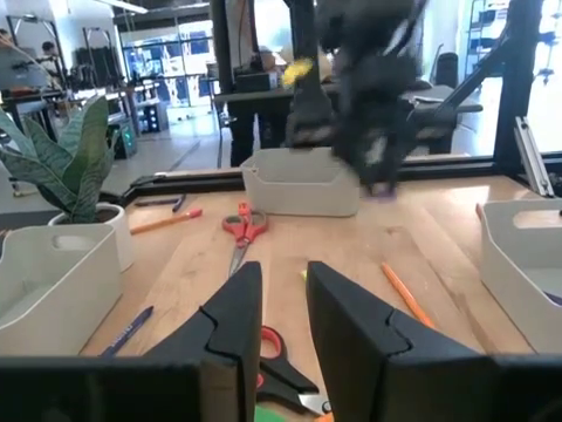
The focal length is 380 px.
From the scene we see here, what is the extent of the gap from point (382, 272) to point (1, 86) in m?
4.252

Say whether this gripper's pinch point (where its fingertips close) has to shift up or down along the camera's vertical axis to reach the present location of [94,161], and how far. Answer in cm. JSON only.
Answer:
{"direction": "up", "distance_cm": 8.0}

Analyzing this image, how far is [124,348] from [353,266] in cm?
26.7

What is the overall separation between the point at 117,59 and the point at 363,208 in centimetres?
438.3

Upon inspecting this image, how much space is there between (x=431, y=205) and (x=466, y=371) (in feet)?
2.027

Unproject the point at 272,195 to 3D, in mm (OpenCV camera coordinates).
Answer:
(-15, -25, 596)

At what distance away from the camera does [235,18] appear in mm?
1239

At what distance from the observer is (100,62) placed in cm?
404.1

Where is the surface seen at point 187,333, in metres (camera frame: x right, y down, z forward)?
(-0.016, 0.021, 0.064)

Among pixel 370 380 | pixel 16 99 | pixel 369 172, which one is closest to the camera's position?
pixel 370 380

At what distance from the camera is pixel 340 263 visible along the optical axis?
47.0cm

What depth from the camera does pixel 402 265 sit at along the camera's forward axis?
456 millimetres

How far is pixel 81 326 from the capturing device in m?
0.341

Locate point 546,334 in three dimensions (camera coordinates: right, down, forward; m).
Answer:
(0.198, 0.093, 0.298)

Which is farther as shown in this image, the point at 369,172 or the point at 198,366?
the point at 369,172

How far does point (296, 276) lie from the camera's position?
44.6cm

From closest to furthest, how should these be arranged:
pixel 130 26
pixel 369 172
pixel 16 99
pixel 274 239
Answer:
pixel 369 172
pixel 274 239
pixel 16 99
pixel 130 26

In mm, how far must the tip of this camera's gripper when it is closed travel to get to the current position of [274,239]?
432

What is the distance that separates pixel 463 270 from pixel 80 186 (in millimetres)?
453

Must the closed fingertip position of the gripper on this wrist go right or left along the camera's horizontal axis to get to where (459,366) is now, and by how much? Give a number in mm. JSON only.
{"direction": "right", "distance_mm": 18}

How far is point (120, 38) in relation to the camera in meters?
4.130

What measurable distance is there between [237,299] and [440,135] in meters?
0.434

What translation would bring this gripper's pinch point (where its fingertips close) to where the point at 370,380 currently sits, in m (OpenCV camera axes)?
(0.014, 0.009, -0.045)

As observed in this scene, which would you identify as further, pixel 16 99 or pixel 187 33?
pixel 187 33

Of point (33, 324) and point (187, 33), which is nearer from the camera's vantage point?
point (33, 324)

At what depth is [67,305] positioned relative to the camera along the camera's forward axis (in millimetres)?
315

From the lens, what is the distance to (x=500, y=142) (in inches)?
28.28
